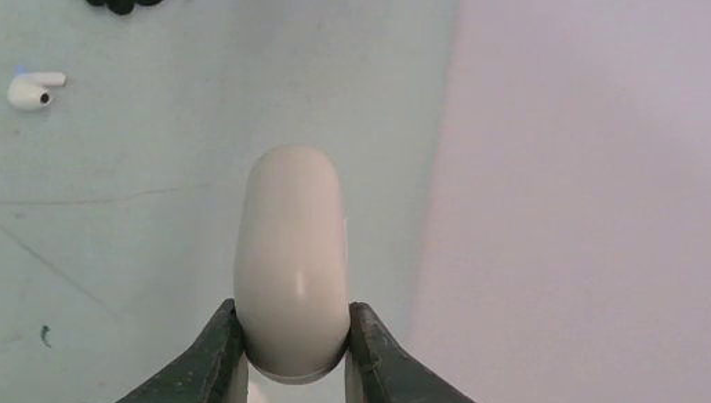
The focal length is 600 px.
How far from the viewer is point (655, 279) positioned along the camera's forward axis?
56.0 cm

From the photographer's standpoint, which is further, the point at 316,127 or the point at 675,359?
the point at 675,359

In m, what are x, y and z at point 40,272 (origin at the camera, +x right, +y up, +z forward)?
(-0.157, -0.035, 0.281)

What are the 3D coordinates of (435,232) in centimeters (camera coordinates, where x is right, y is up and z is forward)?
(8.7, -3.5, 67.1)

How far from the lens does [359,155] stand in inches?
21.24

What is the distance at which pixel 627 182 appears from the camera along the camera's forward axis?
578mm

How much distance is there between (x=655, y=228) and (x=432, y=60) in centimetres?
26.9

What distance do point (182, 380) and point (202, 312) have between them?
30.8 cm

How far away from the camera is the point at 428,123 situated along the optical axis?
656 millimetres

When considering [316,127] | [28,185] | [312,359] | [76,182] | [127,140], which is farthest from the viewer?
[316,127]

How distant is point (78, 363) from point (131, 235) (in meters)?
0.076

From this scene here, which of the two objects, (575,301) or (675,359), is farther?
(575,301)

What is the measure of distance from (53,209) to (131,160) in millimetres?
54

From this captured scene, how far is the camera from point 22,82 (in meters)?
0.258

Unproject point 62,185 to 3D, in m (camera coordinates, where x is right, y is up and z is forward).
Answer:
(-0.147, 0.008, 0.286)

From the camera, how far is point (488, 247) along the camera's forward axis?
0.640 meters

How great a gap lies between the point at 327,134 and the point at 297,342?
15.11 inches

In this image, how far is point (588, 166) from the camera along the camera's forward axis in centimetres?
59.6

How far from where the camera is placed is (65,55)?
0.280m

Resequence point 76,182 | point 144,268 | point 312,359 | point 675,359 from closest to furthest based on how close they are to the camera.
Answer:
point 312,359, point 76,182, point 144,268, point 675,359

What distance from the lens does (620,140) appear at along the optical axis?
584mm

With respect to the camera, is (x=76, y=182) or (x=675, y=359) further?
(x=675, y=359)

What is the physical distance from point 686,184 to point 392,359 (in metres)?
0.536
